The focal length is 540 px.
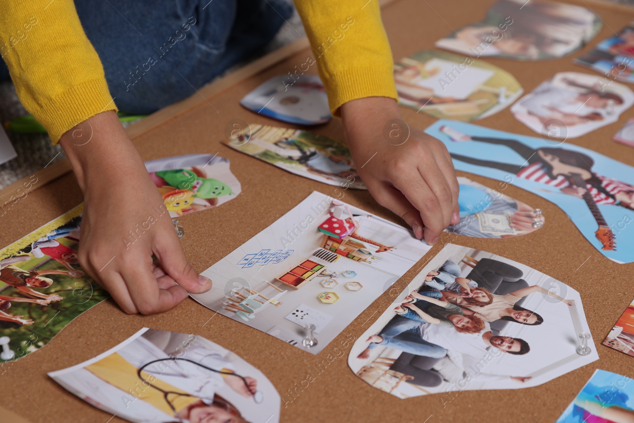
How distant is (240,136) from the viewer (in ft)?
2.67

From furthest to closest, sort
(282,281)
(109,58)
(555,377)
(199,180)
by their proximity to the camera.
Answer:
(109,58), (199,180), (282,281), (555,377)

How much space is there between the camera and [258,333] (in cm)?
52

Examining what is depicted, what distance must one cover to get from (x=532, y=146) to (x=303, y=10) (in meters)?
0.38

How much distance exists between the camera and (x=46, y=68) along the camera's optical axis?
0.55 meters

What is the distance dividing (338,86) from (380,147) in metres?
0.12

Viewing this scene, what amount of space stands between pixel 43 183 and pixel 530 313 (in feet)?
2.04

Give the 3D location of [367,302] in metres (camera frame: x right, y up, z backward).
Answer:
(0.05, -0.09, -0.55)

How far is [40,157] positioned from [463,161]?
2.17 ft

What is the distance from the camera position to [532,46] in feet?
3.41

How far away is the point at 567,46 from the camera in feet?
3.41

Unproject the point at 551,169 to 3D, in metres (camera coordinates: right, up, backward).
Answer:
(0.33, 0.06, -0.75)

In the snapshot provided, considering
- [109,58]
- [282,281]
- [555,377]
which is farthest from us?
[109,58]

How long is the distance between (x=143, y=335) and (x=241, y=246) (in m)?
0.16

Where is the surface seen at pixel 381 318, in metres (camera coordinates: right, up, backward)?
(0.06, -0.11, -0.53)

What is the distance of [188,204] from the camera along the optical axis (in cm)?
68

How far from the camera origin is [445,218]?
1.95ft

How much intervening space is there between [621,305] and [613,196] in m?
0.20

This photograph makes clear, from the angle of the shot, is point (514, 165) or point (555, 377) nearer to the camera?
point (555, 377)

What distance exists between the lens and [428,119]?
85cm

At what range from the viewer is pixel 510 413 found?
1.50ft

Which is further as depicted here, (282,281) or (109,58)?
(109,58)
